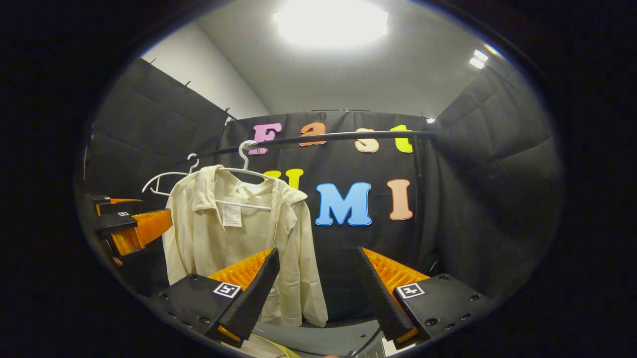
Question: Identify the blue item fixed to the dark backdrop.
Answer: It is a large letter M.

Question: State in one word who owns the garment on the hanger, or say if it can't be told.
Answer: Unknown

Question: Next: the spot at (x=238, y=122) or the spot at (x=211, y=90), which is closer to the camera?
Answer: The spot at (x=238, y=122) is the nearer one.

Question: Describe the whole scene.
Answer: A pale shirt hangs from a rail in front of black curtain-like walls decorated with colourful letters. Orange and black gripper fingers reach in from the bottom, another similar gripper is at the left, and a bright light shines from the ceiling.

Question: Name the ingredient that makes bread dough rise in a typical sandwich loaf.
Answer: Yeast

Question: Length of the straight line joining the white label near (x=231, y=215) and the spot at (x=435, y=262)?
Answer: Somewhere around 122.8 cm.

